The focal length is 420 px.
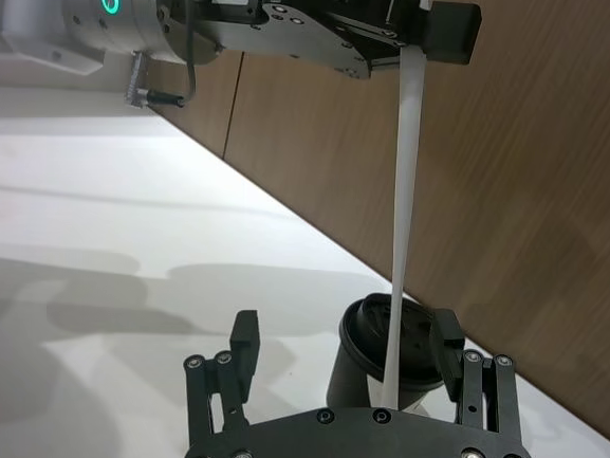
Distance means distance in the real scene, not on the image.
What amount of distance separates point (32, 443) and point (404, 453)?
0.277 metres

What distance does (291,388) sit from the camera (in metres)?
0.368

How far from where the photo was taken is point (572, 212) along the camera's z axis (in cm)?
39.8

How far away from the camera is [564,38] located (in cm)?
37.5

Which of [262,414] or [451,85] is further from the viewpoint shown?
[451,85]

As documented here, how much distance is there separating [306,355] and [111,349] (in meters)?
0.175

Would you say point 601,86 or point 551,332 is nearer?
point 601,86

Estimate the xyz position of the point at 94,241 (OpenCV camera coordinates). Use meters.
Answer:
(-0.238, 0.015, 0.477)

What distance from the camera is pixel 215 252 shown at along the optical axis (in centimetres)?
51.8

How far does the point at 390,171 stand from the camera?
53.3cm

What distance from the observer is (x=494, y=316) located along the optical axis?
1.559 feet

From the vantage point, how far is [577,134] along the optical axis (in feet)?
1.255

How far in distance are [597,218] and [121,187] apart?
22.93 inches

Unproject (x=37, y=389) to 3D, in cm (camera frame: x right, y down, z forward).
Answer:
(-19.7, 11.8, 30.7)

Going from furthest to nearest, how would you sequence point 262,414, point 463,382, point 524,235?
point 524,235 > point 262,414 > point 463,382

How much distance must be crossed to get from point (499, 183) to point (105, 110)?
0.749 meters

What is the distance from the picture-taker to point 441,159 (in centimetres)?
48.2

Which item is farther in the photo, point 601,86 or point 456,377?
point 601,86

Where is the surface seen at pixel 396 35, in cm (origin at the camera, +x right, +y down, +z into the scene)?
(3.9, -8.2, 17.5)

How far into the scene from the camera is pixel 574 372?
425 millimetres

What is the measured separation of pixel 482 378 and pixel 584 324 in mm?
352

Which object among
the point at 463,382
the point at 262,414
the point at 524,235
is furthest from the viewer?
the point at 524,235

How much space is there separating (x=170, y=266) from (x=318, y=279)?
0.178 m
